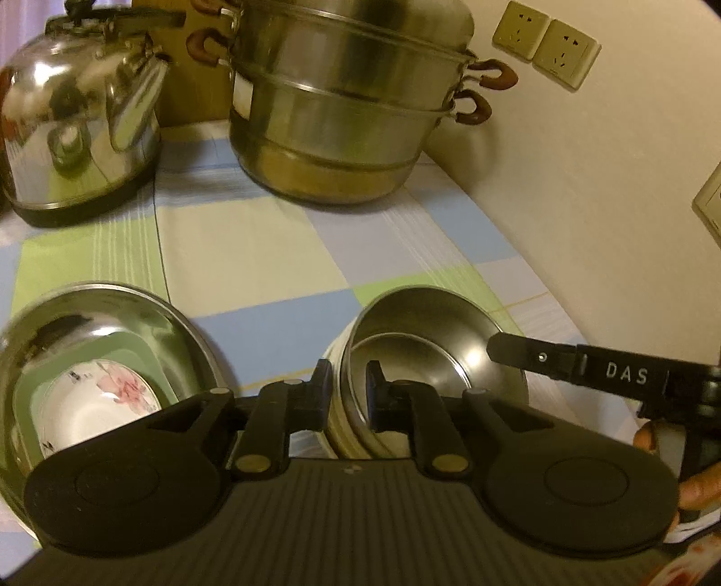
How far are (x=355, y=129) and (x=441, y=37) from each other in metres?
0.13

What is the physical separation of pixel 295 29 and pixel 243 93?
0.315 feet

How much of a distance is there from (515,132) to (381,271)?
0.32m

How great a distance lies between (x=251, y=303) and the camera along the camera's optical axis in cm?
28.7

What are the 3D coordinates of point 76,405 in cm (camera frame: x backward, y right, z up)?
(-17.3, -20.3, -8.8)

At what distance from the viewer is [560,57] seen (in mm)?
319

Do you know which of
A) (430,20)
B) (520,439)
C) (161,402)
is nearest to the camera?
(520,439)

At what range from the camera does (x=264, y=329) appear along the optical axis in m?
0.28

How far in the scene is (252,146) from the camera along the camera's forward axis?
1.118 feet

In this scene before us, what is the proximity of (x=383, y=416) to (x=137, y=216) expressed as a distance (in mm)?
342

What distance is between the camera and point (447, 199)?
0.50 meters

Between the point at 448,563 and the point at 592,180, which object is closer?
the point at 448,563

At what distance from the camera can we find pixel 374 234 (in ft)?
1.29

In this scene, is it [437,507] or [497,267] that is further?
[497,267]

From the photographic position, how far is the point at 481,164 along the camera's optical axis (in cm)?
50.0

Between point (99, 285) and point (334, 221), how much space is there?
0.855 ft

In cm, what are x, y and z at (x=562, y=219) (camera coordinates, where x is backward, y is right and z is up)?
(-40.4, 29.8, 9.5)

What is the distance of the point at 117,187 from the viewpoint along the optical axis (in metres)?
0.29

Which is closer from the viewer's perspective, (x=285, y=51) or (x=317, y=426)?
(x=317, y=426)

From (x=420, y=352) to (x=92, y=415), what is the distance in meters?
0.24

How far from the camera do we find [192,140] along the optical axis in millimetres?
410

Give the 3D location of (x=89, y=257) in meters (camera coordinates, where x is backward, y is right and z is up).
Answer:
(-0.260, -0.264, 0.029)

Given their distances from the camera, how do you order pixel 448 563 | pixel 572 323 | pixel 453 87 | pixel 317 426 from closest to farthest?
pixel 448 563 < pixel 317 426 < pixel 453 87 < pixel 572 323
